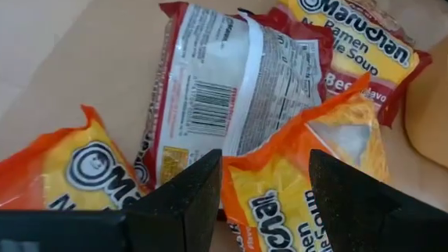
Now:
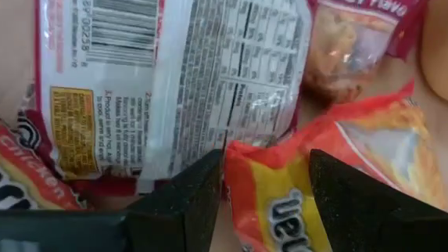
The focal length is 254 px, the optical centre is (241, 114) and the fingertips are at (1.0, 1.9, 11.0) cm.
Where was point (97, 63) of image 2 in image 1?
[193, 133]
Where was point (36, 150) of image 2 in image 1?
[146, 184]
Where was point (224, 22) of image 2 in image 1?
[268, 110]
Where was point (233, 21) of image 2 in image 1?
[273, 109]
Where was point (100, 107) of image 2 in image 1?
[191, 160]
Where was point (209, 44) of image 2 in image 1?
[258, 123]
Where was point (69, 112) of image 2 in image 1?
[172, 162]
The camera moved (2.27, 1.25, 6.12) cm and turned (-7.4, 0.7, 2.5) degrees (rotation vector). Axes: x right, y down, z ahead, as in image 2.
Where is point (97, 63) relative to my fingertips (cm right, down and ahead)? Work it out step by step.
In image 1: (193, 133)
Lens distortion: small
With the camera's turn undone = (193, 133) rotated by (7.4, -0.7, -2.5) degrees = (190, 102)
Shift in x = 190 - 97 = 93 px
Pixels from centre = 190 - 241 = -51 px
Depth = (focal length * move right - pixels from centre * move ahead) / shift = (254 * 2.27 - (-51) * 6.12) / 93 = (576.58 - (-312.12)) / 93 = 888.7 / 93 = 9.6 cm
Right of the camera = (x - centre x) * depth / focal length = (97 - 241) * 9.6 / 254 = -5.4 cm
Down from the camera = (y - centre y) * depth / focal length = (63 - 114) * 9.6 / 254 = -1.9 cm
Offset = (right, down, depth) - fingertips = (-5.4, -1.9, 9.6) - (1.0, 1.9, 11.0) = (-6.4, -3.8, -1.4) cm
Between the fingers? no
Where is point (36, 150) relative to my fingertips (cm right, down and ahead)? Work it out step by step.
In image 1: (146, 184)
Lens distortion: small
With the camera's turn undone = (146, 184) rotated by (7.4, -0.7, -2.5) degrees = (147, 154)
Shift in x = 147 - 36 = 111 px
Pixels from centre = 147 - 241 = -94 px
Depth = (focal length * move right - pixels from centre * move ahead) / shift = (254 * 2.27 - (-94) * 6.12) / 111 = (576.58 - (-575.28)) / 111 = 1151.86 / 111 = 10.4 cm
Right of the camera = (x - centre x) * depth / focal length = (36 - 241) * 10.4 / 254 = -8.4 cm
Down from the camera = (y - centre y) * depth / focal length = (150 - 114) * 10.4 / 254 = 1.5 cm
Offset = (right, down, depth) - fingertips = (-8.4, 1.5, 10.4) - (1.0, 1.9, 11.0) = (-9.4, -0.4, -0.6) cm
Between the fingers? no
